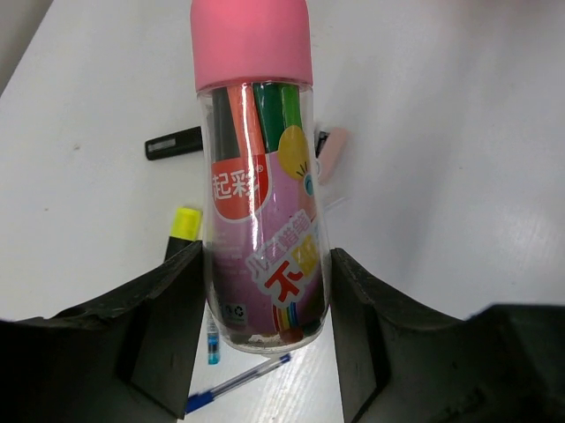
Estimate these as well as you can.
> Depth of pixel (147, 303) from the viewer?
8.3 cm
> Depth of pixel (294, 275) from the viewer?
11.7 cm
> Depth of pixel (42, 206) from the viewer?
40.6 cm
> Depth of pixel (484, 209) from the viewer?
32.6 cm
